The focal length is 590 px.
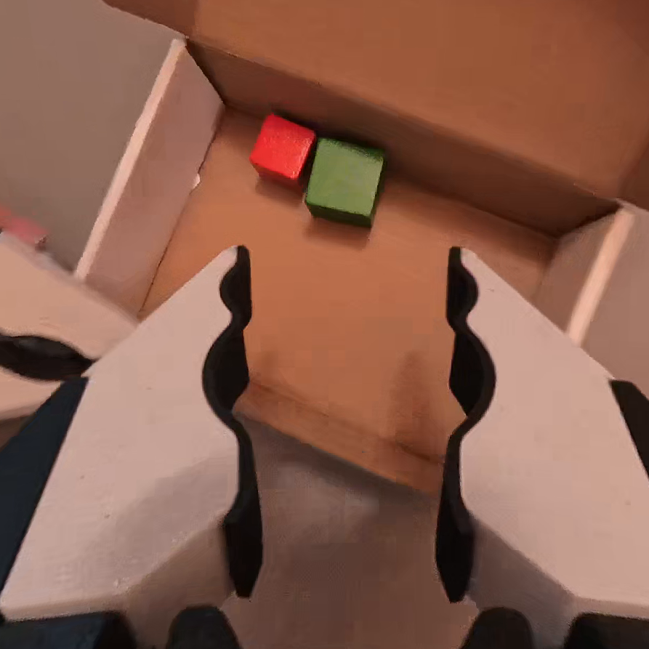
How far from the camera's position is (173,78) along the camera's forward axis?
0.627ft

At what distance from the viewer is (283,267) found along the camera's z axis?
0.784ft

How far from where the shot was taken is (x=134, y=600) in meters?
0.064

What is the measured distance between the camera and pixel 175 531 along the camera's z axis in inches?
2.76

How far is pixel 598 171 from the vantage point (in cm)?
16.9

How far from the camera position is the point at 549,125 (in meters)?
0.166

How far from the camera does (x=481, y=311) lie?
10.6 cm

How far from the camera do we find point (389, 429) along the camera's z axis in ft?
0.762

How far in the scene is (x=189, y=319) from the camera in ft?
0.348
